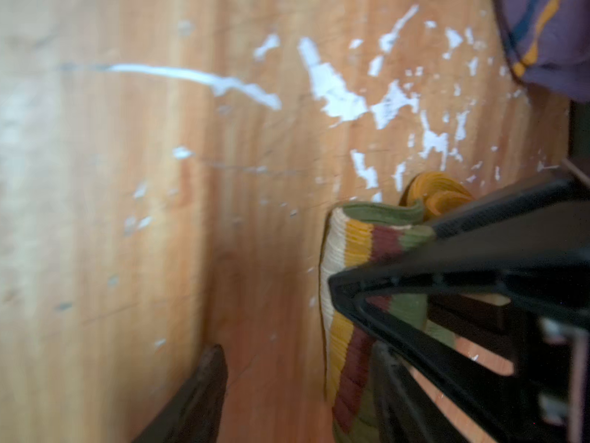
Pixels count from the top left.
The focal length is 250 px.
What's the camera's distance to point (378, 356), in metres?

The depth is 0.086 metres.

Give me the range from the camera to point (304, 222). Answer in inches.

Close to 4.1 inches.

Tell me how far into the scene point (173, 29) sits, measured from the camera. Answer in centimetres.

About 7.0 centimetres.

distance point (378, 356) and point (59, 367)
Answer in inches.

~3.9 inches

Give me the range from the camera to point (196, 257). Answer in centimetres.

Close to 8.7 centimetres.

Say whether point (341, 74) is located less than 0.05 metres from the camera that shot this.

no

